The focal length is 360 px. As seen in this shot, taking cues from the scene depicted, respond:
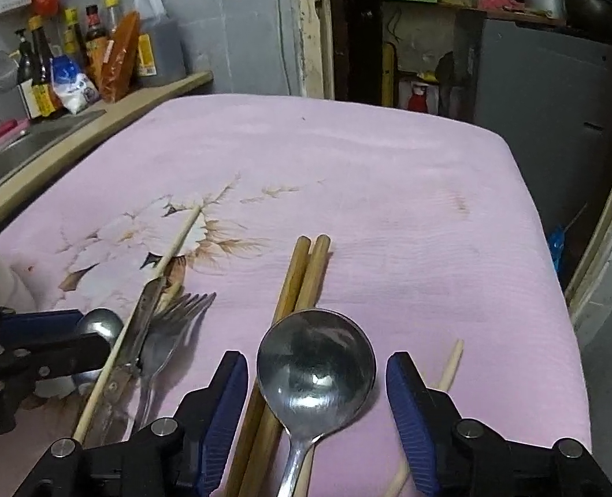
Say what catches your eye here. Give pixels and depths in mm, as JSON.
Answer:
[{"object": "sink", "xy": [20, 148], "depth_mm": 612}, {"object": "bigger steel spoon", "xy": [315, 366], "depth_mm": 113}, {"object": "pale chopstick", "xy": [451, 362], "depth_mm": 136}]

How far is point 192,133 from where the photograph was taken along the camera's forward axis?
364 mm

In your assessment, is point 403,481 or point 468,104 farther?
point 468,104

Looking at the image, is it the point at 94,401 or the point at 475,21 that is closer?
the point at 94,401

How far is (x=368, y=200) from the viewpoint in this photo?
246 mm

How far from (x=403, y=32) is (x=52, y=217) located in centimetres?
184.5

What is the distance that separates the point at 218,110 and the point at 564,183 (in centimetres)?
105.9

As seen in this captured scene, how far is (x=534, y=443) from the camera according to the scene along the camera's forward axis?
10.3 centimetres

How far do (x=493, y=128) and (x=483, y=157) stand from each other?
2.502 ft

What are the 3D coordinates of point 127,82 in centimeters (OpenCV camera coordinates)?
(-37.7, -35.6, 62.7)

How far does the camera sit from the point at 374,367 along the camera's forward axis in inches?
4.65

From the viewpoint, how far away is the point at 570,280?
2.556ft

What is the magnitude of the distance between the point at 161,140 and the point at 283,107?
0.474 feet

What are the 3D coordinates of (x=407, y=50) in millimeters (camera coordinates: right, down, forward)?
(520, -1036, 1591)

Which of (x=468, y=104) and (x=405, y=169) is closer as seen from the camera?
(x=405, y=169)

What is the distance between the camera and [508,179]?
266 millimetres

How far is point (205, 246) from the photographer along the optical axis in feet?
0.73

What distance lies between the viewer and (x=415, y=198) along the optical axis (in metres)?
0.24
